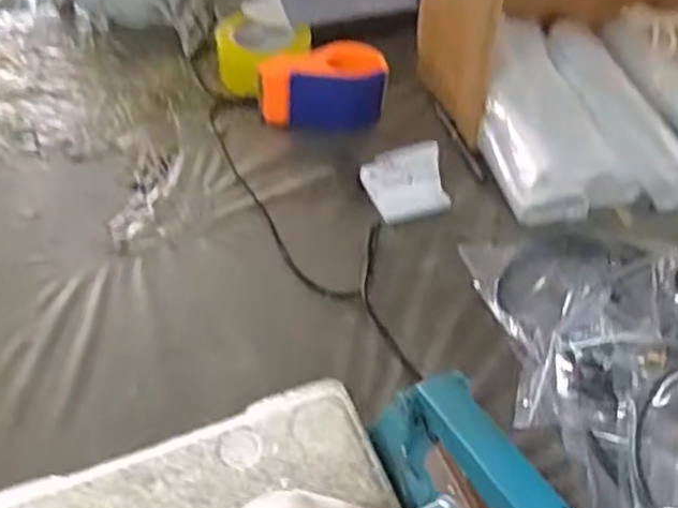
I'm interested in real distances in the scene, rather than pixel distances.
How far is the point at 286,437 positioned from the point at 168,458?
8.4 cm

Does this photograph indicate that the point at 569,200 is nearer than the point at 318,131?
Yes

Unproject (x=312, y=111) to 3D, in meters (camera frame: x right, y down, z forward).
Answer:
(-0.031, -0.169, 0.866)

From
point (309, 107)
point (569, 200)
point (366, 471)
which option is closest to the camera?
point (366, 471)

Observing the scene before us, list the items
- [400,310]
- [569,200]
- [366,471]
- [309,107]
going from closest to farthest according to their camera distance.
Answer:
[366,471] < [400,310] < [569,200] < [309,107]

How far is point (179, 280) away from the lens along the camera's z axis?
2.355 feet

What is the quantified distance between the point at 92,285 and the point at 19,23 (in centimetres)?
49.7

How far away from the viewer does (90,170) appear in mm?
825

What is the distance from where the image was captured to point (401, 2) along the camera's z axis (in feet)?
3.121

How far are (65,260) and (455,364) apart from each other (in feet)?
1.294

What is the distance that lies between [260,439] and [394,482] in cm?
10.1

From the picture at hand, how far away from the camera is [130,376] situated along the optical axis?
64.6 centimetres

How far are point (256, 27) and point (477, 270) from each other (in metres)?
0.451

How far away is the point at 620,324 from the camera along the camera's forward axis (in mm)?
616

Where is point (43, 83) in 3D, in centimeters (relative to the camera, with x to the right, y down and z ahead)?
(-37.6, -21.8, 93.5)

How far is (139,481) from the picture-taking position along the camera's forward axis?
51.2cm

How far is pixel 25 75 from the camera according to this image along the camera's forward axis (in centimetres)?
94.5

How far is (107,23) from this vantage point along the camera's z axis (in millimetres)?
1045

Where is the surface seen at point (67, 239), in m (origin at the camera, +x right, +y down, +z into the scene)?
(-0.276, -0.015, 0.751)

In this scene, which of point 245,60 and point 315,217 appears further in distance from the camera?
point 245,60

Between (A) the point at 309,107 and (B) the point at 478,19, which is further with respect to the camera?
(A) the point at 309,107

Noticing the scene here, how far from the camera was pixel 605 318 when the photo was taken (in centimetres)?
61.8

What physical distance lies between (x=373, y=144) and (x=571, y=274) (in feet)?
0.986
